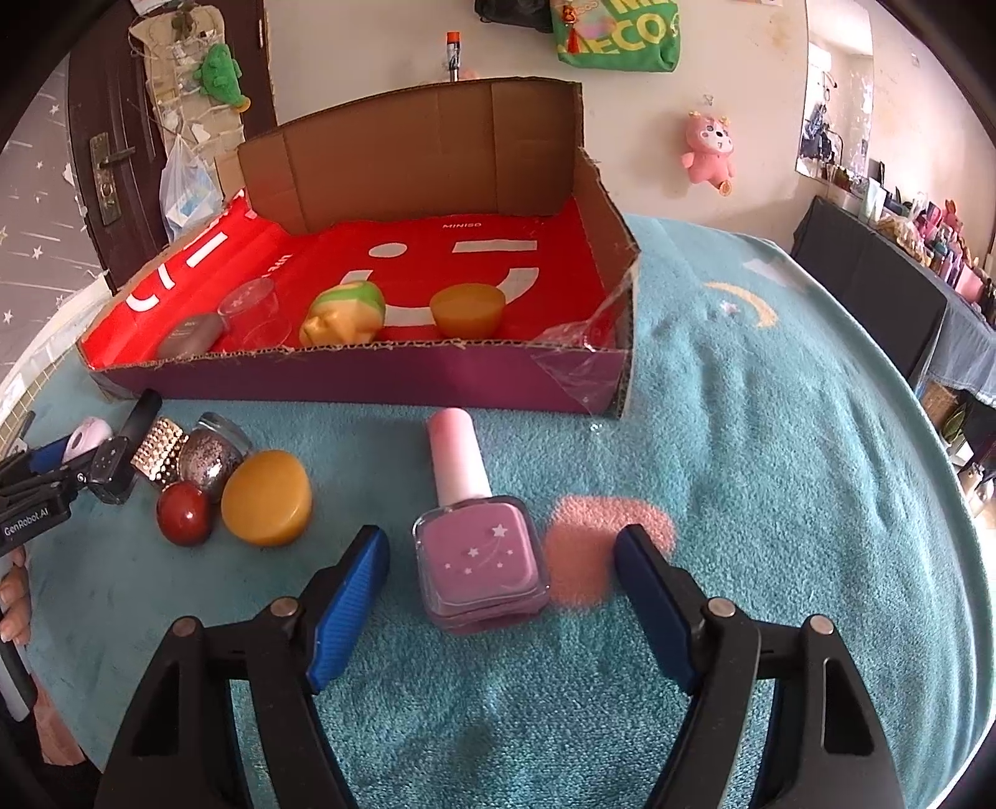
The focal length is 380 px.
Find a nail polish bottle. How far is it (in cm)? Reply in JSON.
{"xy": [482, 571], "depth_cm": 9.5}
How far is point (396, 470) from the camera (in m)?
0.140
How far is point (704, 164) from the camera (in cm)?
75.5
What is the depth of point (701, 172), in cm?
77.7
